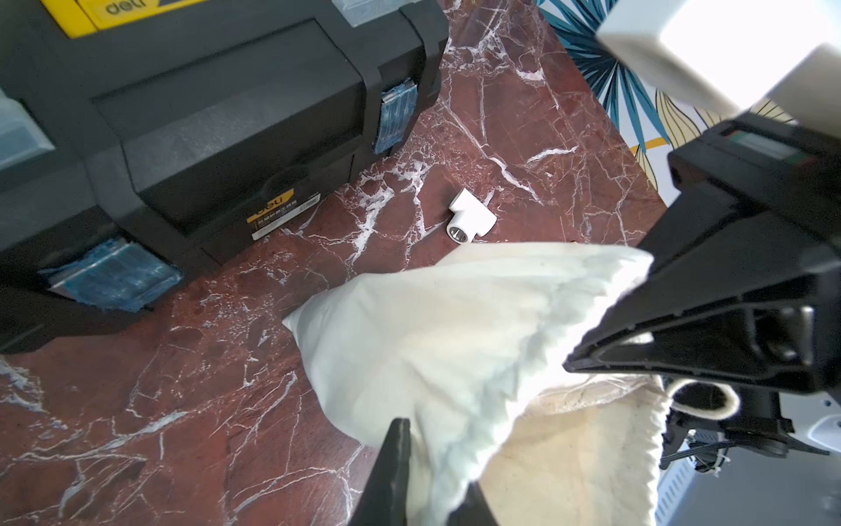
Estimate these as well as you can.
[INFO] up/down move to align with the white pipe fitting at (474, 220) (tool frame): down by 44 millimetres
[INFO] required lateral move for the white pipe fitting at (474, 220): right
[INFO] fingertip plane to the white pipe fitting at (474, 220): 315 millimetres
